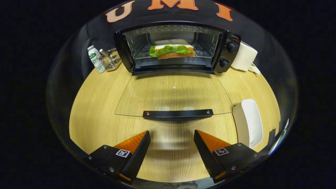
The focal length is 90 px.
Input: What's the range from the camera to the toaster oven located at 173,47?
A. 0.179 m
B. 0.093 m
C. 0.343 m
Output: A.
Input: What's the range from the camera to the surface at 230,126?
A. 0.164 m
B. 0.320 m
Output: A.
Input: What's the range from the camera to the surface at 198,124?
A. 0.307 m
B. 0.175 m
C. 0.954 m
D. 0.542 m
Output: B.
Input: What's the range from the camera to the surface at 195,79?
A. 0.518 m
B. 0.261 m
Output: B.
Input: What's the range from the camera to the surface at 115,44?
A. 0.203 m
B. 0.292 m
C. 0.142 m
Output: C.
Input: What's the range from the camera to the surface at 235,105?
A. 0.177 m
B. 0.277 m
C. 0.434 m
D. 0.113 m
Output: A.
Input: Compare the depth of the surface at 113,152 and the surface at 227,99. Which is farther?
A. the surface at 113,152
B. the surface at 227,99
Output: B.
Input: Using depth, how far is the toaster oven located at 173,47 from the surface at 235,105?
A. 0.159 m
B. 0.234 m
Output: B.
